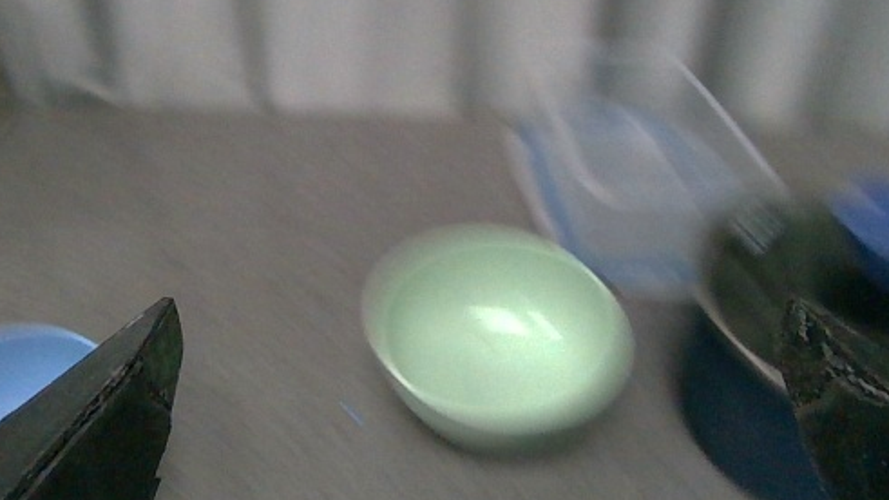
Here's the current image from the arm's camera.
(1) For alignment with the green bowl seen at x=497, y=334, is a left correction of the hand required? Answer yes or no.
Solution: No
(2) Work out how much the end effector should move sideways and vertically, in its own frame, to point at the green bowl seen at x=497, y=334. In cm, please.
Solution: 4.6 right, then 24.2 down
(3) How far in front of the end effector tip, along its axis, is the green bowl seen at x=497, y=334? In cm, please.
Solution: 24.7
